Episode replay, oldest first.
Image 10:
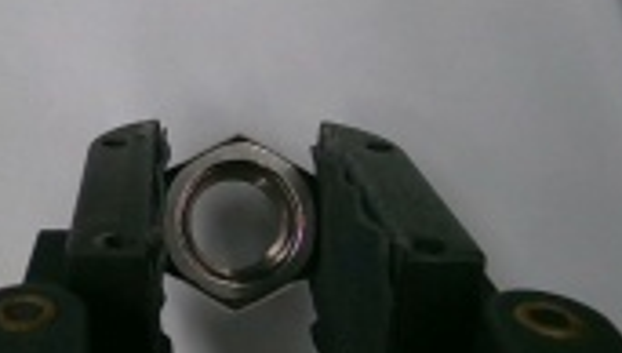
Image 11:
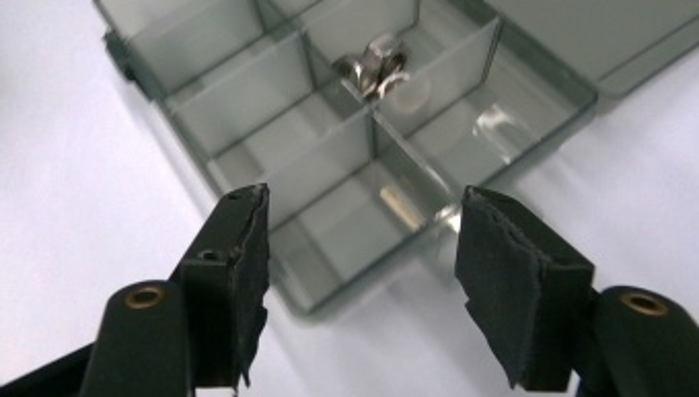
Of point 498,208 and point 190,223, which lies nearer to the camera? point 498,208
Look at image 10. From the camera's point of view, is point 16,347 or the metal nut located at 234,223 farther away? metal nut located at 234,223
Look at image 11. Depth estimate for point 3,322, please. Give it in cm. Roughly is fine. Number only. 19
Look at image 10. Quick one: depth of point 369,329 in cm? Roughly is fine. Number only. 8
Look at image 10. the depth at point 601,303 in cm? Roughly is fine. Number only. 13
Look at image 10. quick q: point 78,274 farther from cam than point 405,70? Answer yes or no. No
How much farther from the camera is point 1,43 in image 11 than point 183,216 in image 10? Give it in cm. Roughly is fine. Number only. 17
